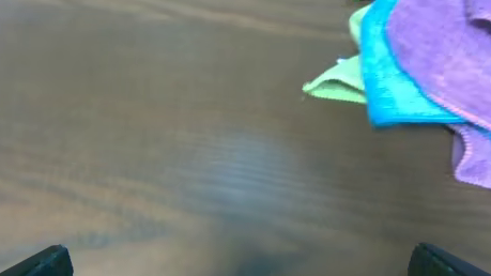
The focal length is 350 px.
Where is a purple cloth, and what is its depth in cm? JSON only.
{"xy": [485, 168], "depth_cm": 22.9}
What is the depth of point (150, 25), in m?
0.292
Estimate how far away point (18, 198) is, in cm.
20.8
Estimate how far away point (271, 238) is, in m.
0.203
